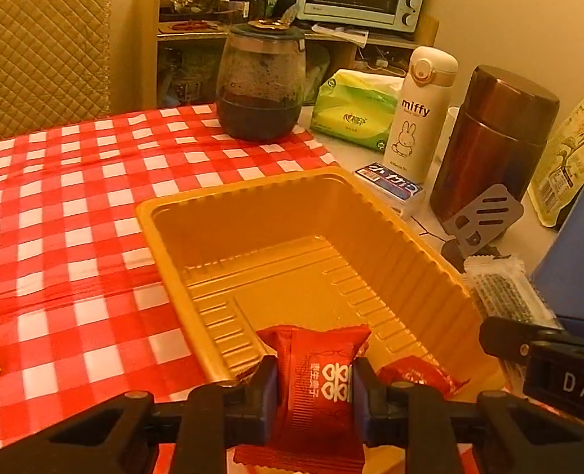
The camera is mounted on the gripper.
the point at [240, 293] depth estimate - 0.36 meters
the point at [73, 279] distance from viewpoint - 0.34 meters
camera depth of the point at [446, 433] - 0.07 meters
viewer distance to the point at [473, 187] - 0.45 meters
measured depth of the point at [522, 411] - 0.08 meters
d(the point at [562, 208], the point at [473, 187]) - 0.18 meters
